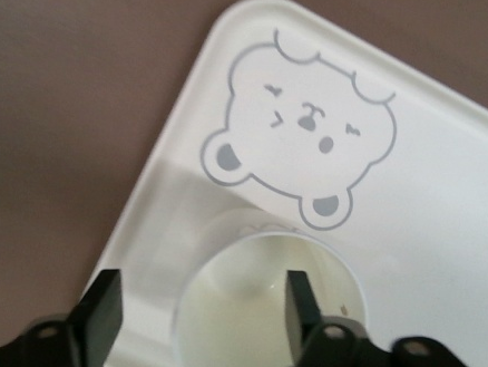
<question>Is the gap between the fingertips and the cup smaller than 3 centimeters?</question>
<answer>No</answer>
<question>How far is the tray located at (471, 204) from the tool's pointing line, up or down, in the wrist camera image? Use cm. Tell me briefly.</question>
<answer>A correction of 1.6 centimeters up.</answer>
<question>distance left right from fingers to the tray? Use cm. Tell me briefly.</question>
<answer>15.6 centimeters to the right or so.</answer>
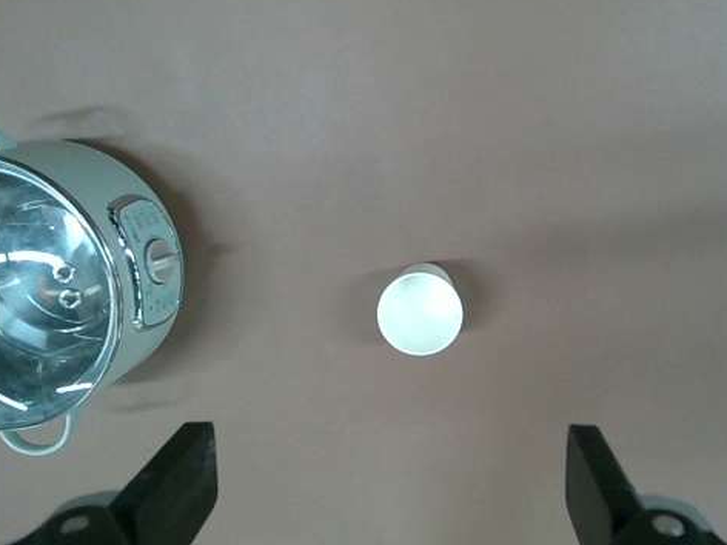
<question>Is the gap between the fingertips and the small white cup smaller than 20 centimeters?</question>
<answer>No</answer>
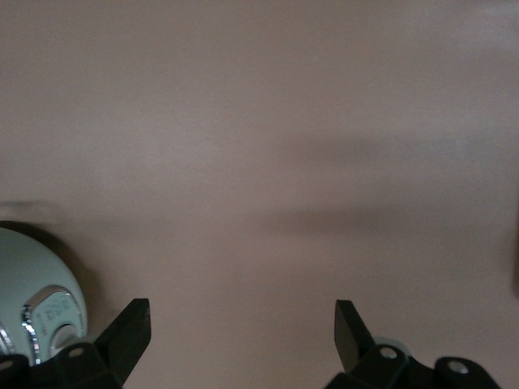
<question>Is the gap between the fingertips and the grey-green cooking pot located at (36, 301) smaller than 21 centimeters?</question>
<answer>No</answer>
